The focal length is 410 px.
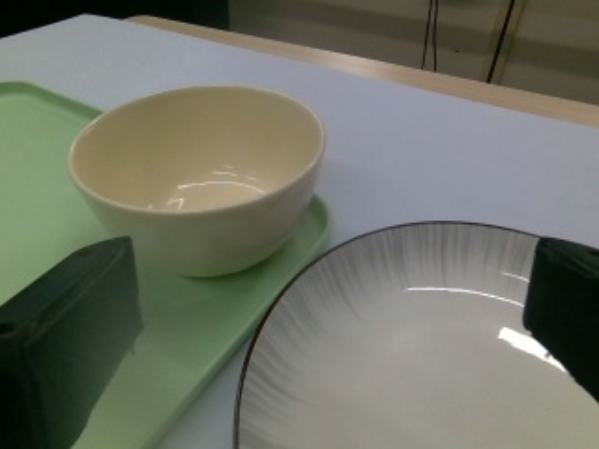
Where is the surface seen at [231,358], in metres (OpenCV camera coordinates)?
(-0.029, 0.058, 0.174)

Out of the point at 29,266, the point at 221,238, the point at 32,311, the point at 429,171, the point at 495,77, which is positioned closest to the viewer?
the point at 32,311

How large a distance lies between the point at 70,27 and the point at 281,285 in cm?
57.3

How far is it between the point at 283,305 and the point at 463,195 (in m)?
0.156

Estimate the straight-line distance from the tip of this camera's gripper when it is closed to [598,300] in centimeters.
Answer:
6.1

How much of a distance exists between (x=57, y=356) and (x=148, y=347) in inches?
4.91

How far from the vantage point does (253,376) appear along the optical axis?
14.6cm

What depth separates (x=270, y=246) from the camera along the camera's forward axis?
7.60 inches

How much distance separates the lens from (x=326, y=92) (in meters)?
0.385

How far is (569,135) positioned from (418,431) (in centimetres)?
27.8

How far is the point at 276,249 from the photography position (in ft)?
0.720

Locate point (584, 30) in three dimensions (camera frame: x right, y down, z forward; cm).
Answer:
(84.1, -57.1, 120.2)

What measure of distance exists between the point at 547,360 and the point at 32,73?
1.716 feet

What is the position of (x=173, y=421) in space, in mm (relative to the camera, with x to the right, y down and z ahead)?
(-47, 74, 151)

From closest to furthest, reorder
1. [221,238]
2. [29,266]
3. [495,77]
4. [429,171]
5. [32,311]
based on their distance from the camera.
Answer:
1. [32,311]
2. [221,238]
3. [29,266]
4. [429,171]
5. [495,77]

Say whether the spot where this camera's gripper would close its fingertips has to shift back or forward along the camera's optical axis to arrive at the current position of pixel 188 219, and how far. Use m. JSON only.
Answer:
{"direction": "forward", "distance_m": 0.047}

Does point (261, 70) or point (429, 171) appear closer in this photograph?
point (429, 171)

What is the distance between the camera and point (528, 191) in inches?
10.38

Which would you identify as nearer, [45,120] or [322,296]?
[322,296]

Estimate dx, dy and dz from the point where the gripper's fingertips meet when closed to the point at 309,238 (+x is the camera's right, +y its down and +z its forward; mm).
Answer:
(-1, 1, 116)

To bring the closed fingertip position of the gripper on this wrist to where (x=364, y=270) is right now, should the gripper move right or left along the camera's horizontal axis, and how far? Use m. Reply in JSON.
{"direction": "right", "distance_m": 0.023}

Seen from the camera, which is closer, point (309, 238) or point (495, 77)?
point (309, 238)

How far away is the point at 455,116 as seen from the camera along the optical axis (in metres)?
0.345

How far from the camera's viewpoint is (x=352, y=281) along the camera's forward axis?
187 mm

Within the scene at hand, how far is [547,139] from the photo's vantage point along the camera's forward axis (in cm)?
31.4

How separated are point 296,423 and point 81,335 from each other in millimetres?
102

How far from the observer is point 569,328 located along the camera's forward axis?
0.258 feet
